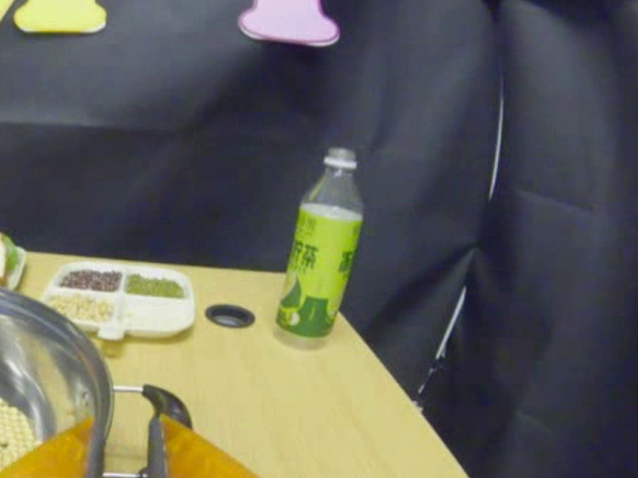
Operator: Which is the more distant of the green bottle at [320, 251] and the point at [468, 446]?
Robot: the point at [468, 446]
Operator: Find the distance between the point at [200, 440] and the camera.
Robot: approx. 12.2 centimetres
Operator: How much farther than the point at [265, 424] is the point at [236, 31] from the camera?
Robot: approx. 35.4 centimetres
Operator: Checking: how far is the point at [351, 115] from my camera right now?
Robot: approx. 78.3 centimetres
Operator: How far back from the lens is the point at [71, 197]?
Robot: approx. 64.2 centimetres
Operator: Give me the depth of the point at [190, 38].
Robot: approx. 65.3 centimetres
